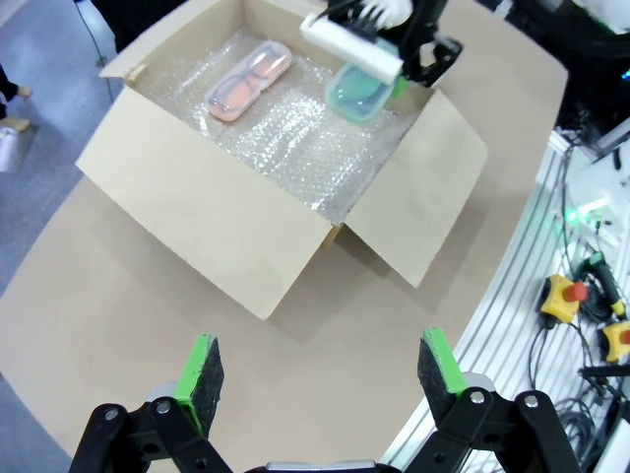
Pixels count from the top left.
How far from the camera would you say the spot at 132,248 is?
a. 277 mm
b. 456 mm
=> b. 456 mm
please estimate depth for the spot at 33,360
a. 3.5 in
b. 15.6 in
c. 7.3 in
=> b. 15.6 in
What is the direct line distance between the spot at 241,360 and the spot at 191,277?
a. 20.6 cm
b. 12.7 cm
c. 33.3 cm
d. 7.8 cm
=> b. 12.7 cm
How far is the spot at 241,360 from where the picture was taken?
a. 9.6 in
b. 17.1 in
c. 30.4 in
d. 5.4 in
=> b. 17.1 in
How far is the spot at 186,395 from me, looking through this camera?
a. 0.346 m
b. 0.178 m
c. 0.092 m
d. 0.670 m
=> c. 0.092 m
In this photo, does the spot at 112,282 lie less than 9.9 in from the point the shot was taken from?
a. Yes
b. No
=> b. No
